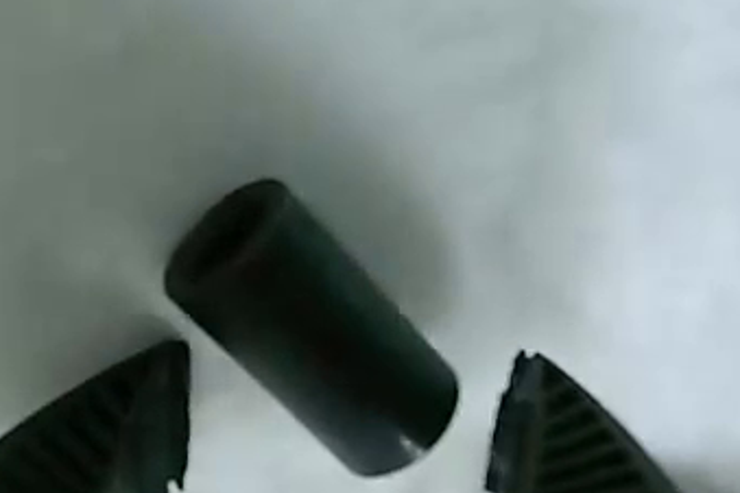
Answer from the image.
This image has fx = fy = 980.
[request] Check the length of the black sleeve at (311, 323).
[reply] 1.7 inches
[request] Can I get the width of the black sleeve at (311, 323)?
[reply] 0.8 inches
